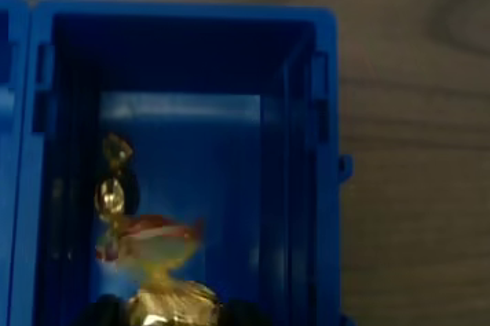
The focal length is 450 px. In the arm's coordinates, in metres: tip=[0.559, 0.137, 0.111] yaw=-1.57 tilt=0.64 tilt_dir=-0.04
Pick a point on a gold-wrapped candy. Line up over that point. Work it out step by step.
Gold-wrapped candy: pixel (174, 318)
Spot straight below the gripper: (183, 296)
Gap right in the image ≈ -0.002 m
Gap up in the image ≈ -0.002 m
Image right, in the arm's axes = (cos(yaw), sin(yaw)) = (cos(-1.57), sin(-1.57)) = (0.001, -1.000)
Image up, in the arm's axes = (-sin(yaw), cos(yaw)) = (1.000, 0.001)
Move = gap right × image right + gap up × image up = -0.002 × (0.001, -1.000) + (-0.002) × (1.000, 0.001) = (-0.002, 0.002) m
Goal = tip + move = (0.559, 0.137) + (-0.002, 0.002) = (0.557, 0.139) m
Distance to move = √((-0.002)² + 0.002²) = 0.003 m
Already lined up (within 0.02 m)? 0.003 < 0.02, so yes
